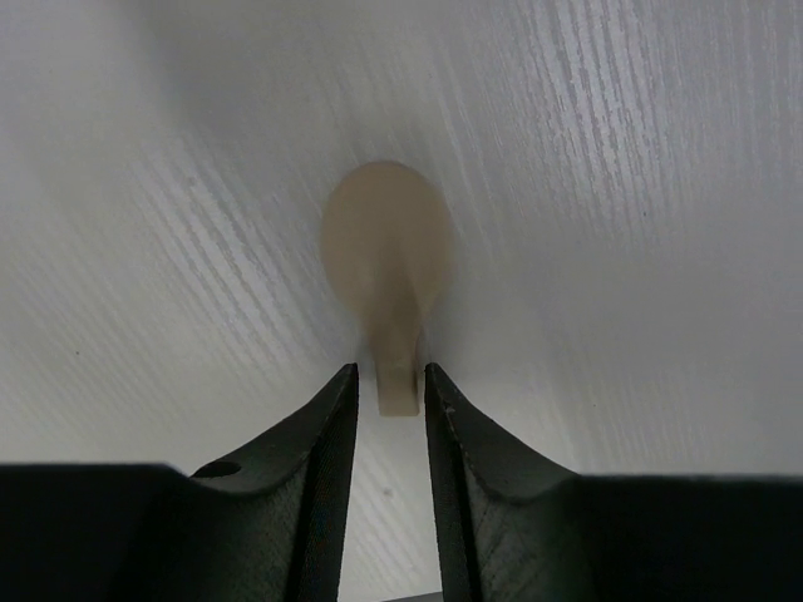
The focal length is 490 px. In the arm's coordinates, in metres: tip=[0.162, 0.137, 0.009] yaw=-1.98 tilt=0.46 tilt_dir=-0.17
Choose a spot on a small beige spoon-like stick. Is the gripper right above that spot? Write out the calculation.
Small beige spoon-like stick: pixel (385, 232)
Spot straight below the gripper: (389, 371)
Error right in the picture ≈ -0.001 m
Error up in the picture ≈ 0.044 m
Picture right, in the arm's axes = (cos(yaw), sin(yaw)) = (cos(-1.98), sin(-1.98)) = (-0.398, -0.917)
Picture up, in the arm's axes = (-sin(yaw), cos(yaw)) = (0.917, -0.398)
Move = error right · picture right + error up · picture up = -0.001 · (-0.398, -0.917) + 0.044 · (0.917, -0.398) = (0.041, -0.017) m
Target = tip + move = (0.162, 0.137) + (0.041, -0.017) = (0.203, 0.120) m
Distance to move = √(0.041² + (-0.017)²) = 0.044 m
Lined up (within 0.02 m)? 0.044 ≥ 0.02, so no
